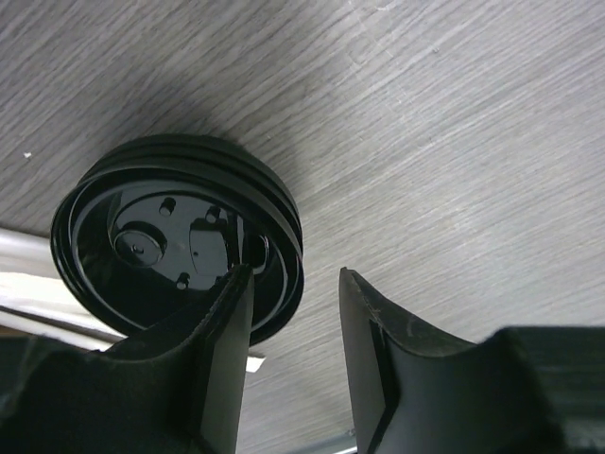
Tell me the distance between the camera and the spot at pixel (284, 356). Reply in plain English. Its depth is about 24.8 centimeters.
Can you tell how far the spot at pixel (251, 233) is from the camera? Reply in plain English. That's 14.2 centimeters.
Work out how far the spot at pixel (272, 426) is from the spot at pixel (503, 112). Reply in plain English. About 29.3 centimeters.
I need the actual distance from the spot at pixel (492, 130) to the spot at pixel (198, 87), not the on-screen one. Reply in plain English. My estimate is 12.0 centimeters.
